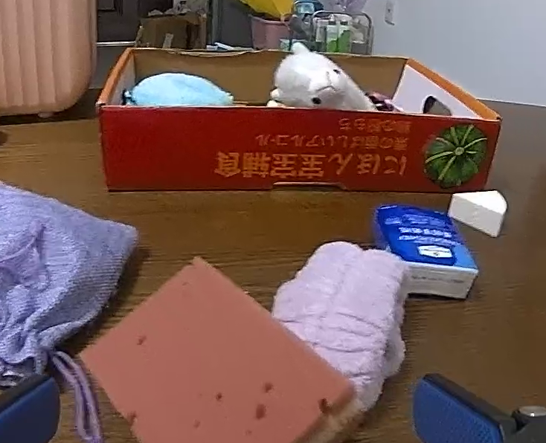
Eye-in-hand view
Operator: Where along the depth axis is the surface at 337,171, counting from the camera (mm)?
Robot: About 437 mm from the camera.
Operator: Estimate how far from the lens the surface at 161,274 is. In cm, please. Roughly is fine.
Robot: 33 cm, roughly.
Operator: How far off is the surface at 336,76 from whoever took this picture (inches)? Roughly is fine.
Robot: Maybe 15 in.
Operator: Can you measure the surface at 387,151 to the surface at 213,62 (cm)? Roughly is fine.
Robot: About 26 cm apart.
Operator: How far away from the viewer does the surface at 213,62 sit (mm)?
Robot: The surface at 213,62 sits about 598 mm away.
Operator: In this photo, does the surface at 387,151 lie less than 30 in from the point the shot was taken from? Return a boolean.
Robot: true
